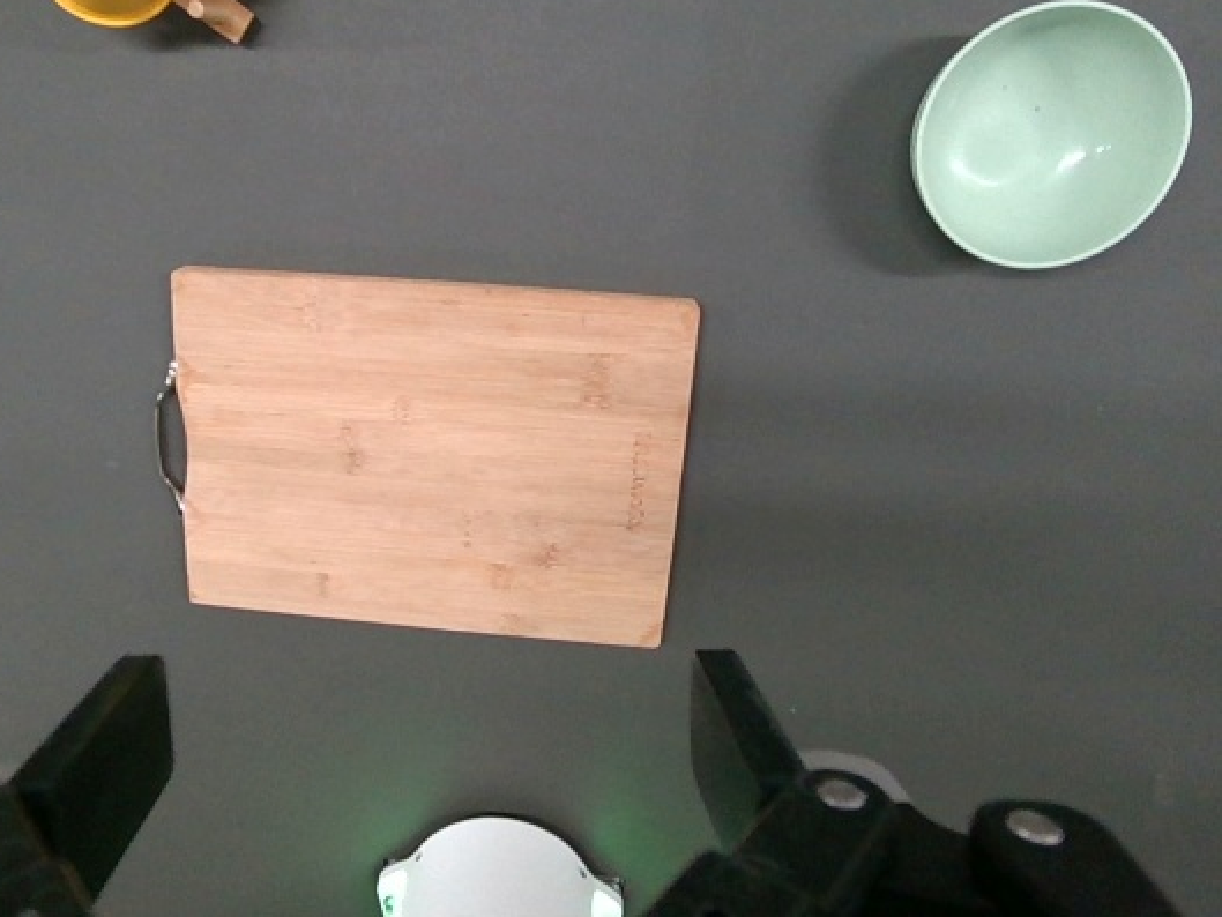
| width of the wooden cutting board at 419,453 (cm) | 32.2 |
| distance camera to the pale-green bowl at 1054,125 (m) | 0.499 |
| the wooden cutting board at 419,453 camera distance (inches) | 22.9 |
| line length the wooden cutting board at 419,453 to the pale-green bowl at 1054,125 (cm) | 41.9 |
